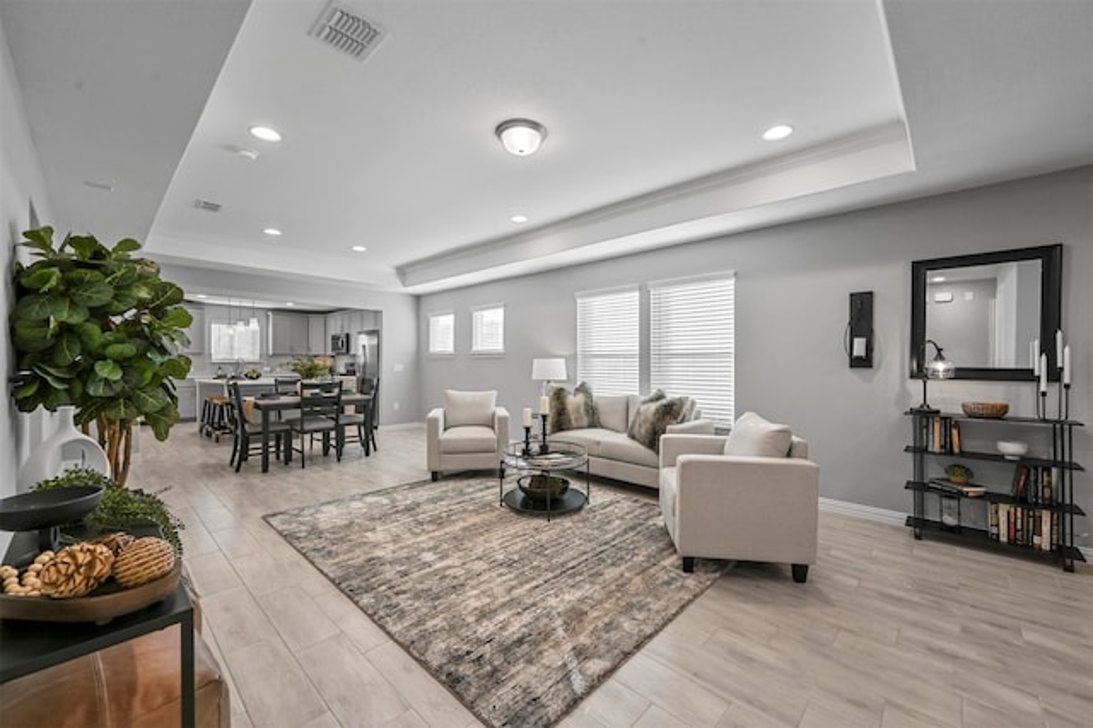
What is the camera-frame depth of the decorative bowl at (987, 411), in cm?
307.2
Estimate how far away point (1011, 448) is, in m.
3.018
